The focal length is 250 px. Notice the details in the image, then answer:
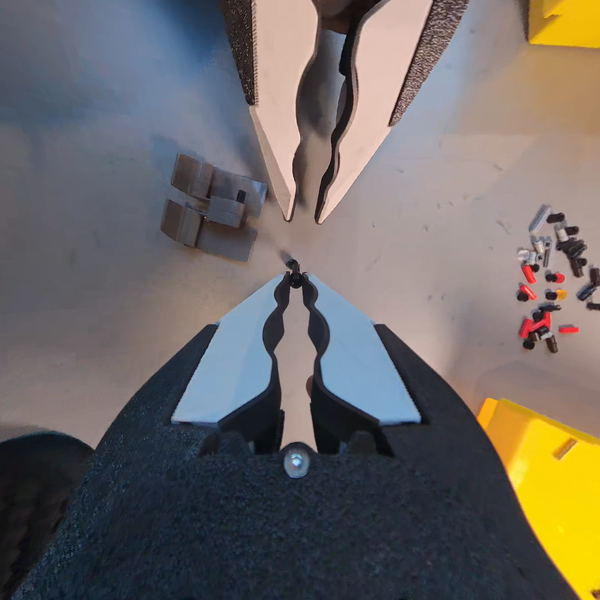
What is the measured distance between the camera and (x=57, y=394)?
0.170 m

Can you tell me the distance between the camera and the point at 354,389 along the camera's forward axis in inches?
2.80

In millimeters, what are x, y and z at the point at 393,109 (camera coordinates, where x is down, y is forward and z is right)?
(-88, 117, 44)

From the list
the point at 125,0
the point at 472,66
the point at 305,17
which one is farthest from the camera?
the point at 472,66

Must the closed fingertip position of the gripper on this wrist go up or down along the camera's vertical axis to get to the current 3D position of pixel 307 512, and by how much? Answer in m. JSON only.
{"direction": "down", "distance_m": 0.052}

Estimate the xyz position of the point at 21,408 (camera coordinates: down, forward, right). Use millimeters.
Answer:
(72, 168, -186)

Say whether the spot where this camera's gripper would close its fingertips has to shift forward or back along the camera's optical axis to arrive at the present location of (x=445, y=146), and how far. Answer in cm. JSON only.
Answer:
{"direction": "forward", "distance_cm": 3.8}

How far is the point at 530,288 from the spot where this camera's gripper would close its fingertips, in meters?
0.198

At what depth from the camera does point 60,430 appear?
0.173 meters

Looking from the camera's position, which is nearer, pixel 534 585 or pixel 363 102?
pixel 534 585

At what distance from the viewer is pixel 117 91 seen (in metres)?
0.158

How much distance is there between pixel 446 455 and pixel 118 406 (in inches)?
8.04

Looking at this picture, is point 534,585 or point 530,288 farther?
point 530,288

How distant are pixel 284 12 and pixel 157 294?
0.159 metres

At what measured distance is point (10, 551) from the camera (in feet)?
0.515

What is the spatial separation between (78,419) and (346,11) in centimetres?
28.5

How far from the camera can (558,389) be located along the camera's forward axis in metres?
0.228

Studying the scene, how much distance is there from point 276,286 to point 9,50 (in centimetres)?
21.4

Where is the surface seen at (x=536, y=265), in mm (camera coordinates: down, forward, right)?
(-28, 207, 194)

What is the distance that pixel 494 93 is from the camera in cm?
19.1

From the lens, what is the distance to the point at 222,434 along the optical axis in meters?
0.062

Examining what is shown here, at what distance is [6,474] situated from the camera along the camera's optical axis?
154 millimetres

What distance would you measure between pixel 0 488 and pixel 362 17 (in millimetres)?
307

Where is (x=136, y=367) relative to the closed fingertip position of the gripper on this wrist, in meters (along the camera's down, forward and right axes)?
(0.061, 0.023, -0.114)

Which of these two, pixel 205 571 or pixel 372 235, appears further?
pixel 372 235

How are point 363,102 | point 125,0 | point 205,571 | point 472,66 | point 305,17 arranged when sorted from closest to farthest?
point 205,571 < point 305,17 < point 363,102 < point 125,0 < point 472,66

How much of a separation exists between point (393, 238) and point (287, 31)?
13.5 centimetres
